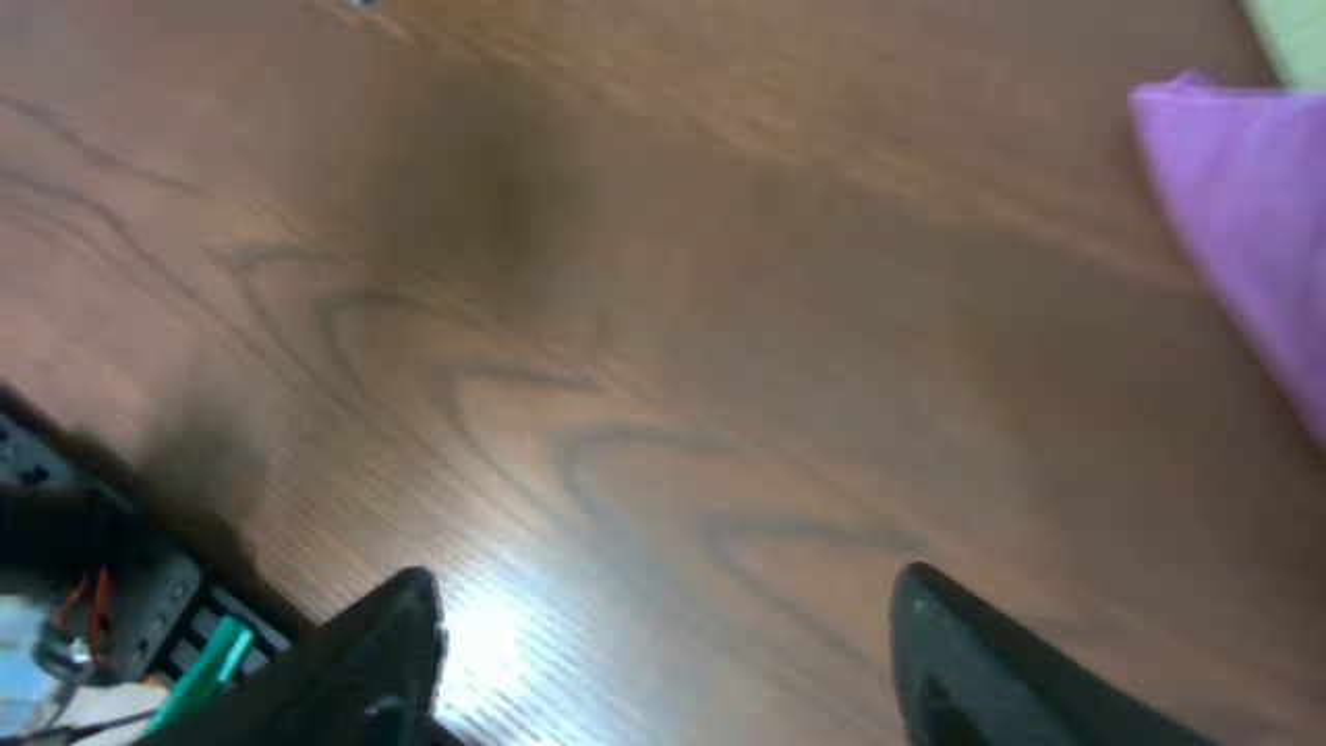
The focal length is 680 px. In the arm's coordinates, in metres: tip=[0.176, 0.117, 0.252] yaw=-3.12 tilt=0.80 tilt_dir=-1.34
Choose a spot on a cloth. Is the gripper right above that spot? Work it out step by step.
Cloth: at (1231, 141)
Going straight down, the gripper lands at: (772, 617)
Gap right in the image: about 0.247 m
Gap up in the image: about 0.229 m
Image right, in the arm's axes = (cos(yaw), sin(yaw)) = (cos(-3.12), sin(-3.12)) = (-1.000, -0.022)
Image up, in the arm's axes = (-sin(yaw), cos(yaw)) = (0.022, -1.000)
Move = gap right * image right + gap up * image up = 0.247 * (-1.000, -0.022) + 0.229 * (0.022, -1.000) = (-0.242, -0.234) m
Target = tip + move = (0.176, 0.117) + (-0.242, -0.234) = (-0.066, -0.117) m
Length of the move = sqrt((-0.242)^2 + (-0.234)^2) = 0.337 m
Lined up (within 0.02 m)? 0.337 >= 0.02, so no
